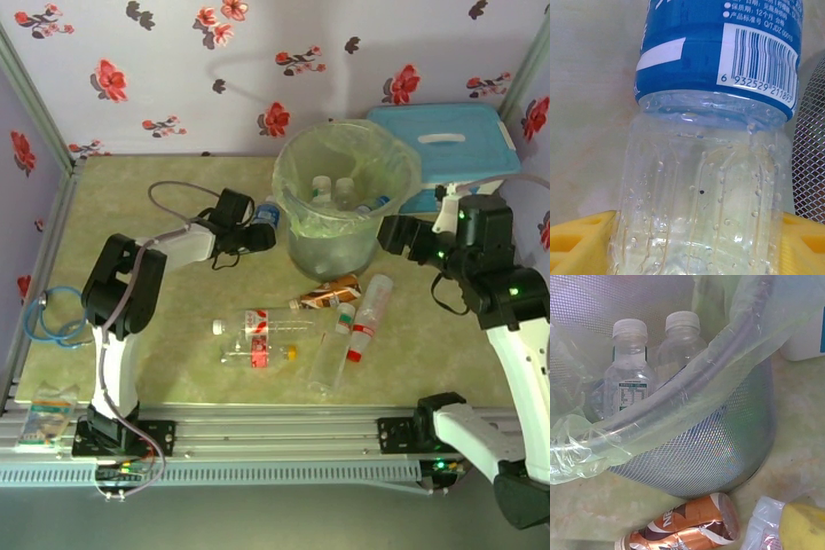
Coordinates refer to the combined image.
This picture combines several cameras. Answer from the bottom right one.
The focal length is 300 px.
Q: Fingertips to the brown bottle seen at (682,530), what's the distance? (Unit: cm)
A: roughly 27.2 centimetres
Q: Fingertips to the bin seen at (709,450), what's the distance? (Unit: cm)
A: roughly 17.2 centimetres
